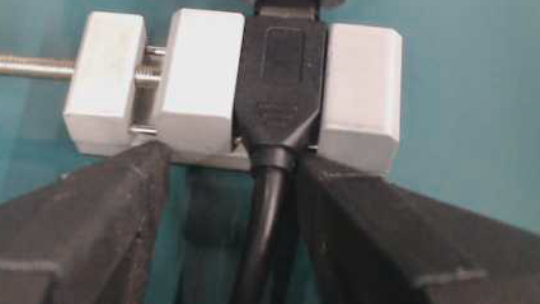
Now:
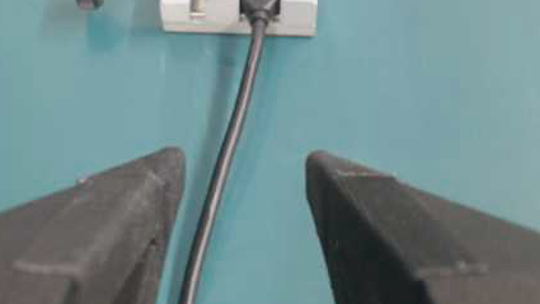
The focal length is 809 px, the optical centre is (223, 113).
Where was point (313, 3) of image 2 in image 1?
[390, 136]
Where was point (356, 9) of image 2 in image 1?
[465, 118]
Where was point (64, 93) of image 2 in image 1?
out of view
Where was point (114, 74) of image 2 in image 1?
out of view
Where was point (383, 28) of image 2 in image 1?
[519, 166]
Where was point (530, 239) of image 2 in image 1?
on the gripper
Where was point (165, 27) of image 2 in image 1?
[80, 147]
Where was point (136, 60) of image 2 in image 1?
hidden
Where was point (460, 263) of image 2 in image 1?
on the gripper
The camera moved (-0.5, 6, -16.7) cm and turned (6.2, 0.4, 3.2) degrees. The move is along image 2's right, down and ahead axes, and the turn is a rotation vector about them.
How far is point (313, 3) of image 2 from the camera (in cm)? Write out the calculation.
Match in image 1: (390, 136)
Lens distortion: small
Without the rotation = (390, 136) rotated by (-6.2, -0.4, -3.2) degrees = (389, 215)
Shift in y = 215 - 3 = 212 px
Pixels from centre = 215 - 113 = 102 px
Depth = (focal length * move down - pixels from centre * move ahead) / shift = (809 * 6 - 102 * (-16.7)) / 212 = (4854 - (-1703.4)) / 212 = 6557.4 / 212 = 30.9 cm
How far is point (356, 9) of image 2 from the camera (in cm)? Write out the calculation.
Match in image 1: (465, 118)
Lens distortion: small
Without the rotation = (465, 118) rotated by (-6.2, -0.4, -3.2) degrees = (463, 192)
Shift in y = 192 - 9 = 183 px
Pixels from centre = 192 - 113 = 79 px
Depth = (focal length * move down - pixels from centre * move ahead) / shift = (809 * 6 - 79 * (-16.7)) / 183 = (4854 - (-1319.3)) / 183 = 6173.3 / 183 = 33.7 cm
